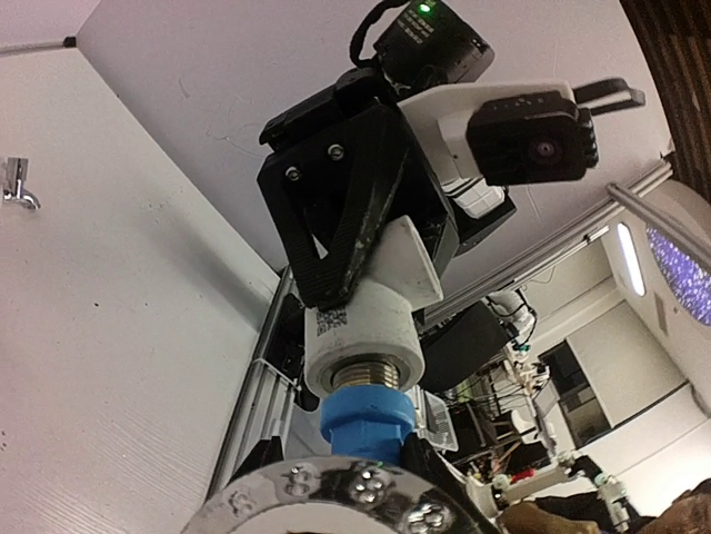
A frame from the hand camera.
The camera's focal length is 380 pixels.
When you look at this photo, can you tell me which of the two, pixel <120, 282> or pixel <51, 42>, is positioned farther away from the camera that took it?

pixel <51, 42>

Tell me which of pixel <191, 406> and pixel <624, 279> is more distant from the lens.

pixel <624, 279>

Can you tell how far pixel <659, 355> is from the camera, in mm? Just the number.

3740

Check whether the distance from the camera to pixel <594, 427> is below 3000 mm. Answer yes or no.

No.

